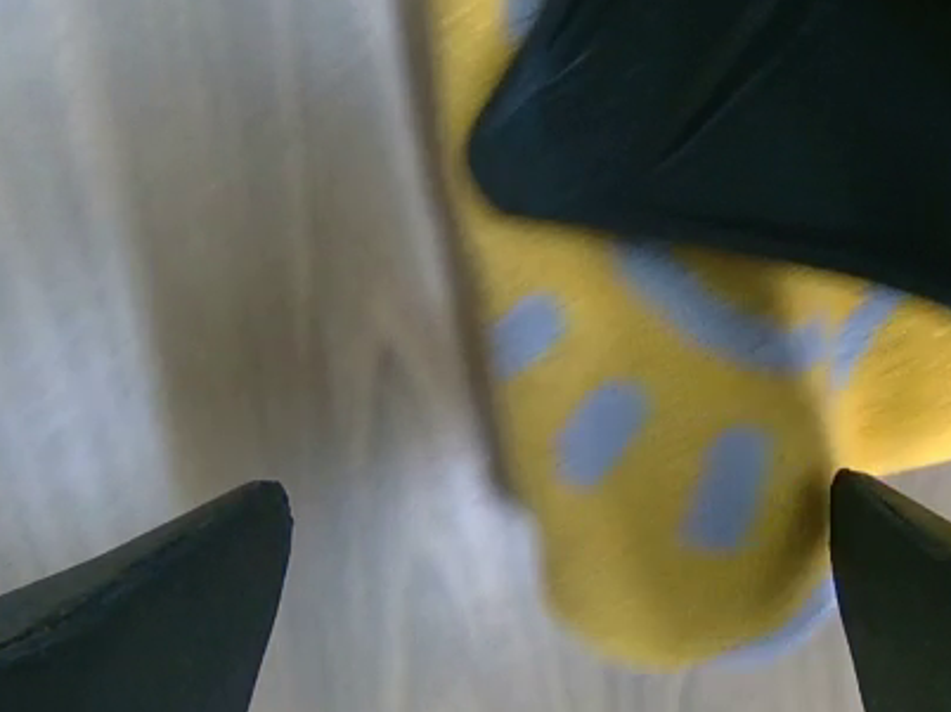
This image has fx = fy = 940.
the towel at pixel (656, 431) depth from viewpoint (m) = 0.153
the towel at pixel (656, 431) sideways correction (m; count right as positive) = 0.016
